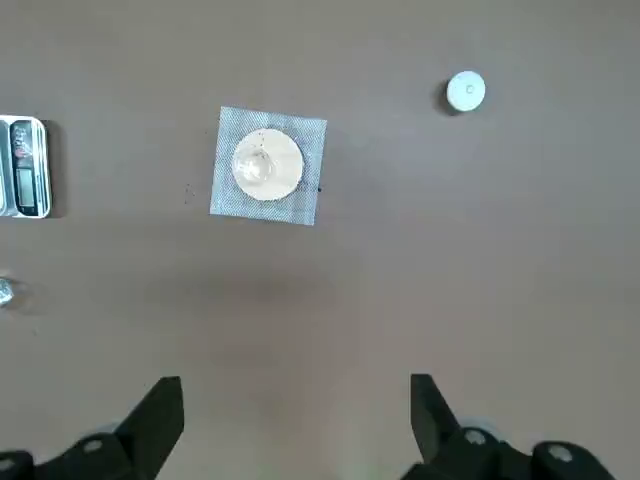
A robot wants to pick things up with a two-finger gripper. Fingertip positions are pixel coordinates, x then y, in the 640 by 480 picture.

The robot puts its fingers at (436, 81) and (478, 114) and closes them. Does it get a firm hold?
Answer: Yes

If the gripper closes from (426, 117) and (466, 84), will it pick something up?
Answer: No

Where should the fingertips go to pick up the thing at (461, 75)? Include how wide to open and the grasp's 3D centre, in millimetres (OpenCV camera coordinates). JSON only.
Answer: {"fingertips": [[447, 73], [471, 117]], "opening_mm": 71, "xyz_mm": [197, -208, 549]}

